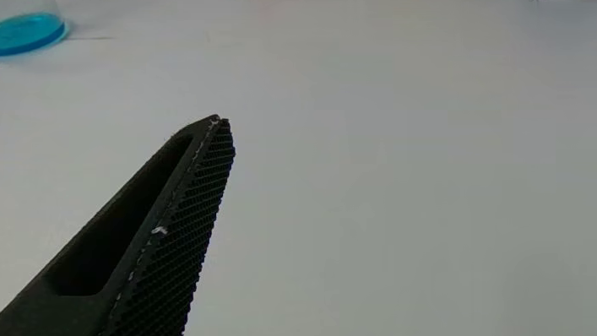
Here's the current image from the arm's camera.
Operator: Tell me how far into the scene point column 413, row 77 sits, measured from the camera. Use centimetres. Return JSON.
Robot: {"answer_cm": 40}
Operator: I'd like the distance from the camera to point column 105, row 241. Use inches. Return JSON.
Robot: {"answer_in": 4}
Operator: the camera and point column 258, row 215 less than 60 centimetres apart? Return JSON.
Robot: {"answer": true}
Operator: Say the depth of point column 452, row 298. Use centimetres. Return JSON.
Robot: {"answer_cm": 25}
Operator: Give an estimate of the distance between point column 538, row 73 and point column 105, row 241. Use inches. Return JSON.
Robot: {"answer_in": 14}
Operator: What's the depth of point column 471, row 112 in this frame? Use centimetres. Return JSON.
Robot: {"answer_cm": 36}
